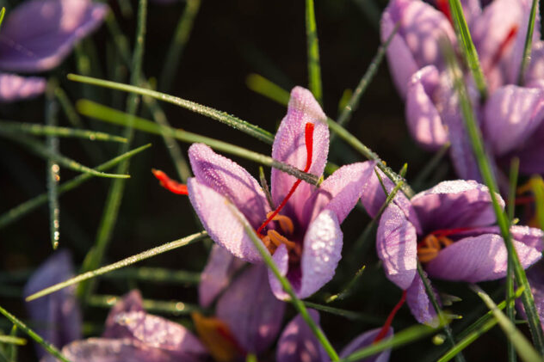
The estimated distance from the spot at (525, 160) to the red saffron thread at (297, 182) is six centimetres.
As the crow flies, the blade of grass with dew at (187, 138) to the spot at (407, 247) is five centimetres.
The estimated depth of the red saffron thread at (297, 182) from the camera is eighteen centimetres.
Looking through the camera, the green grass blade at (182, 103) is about eighteen centimetres away.
